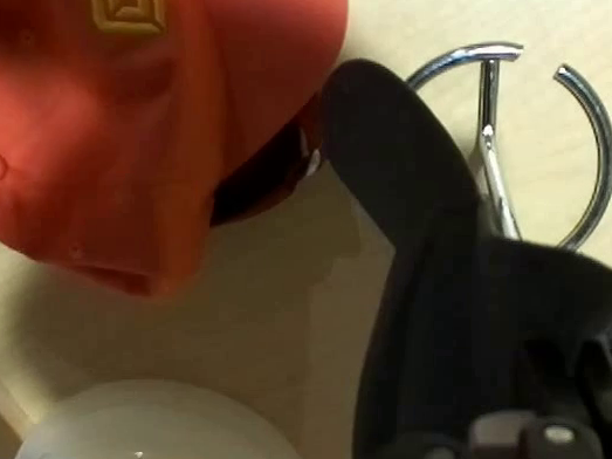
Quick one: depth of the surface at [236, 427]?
Roughly 20.4 inches.

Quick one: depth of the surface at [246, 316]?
Roughly 20.1 inches.

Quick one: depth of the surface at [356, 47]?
Roughly 17.9 inches.

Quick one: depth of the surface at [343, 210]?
Roughly 19.0 inches.

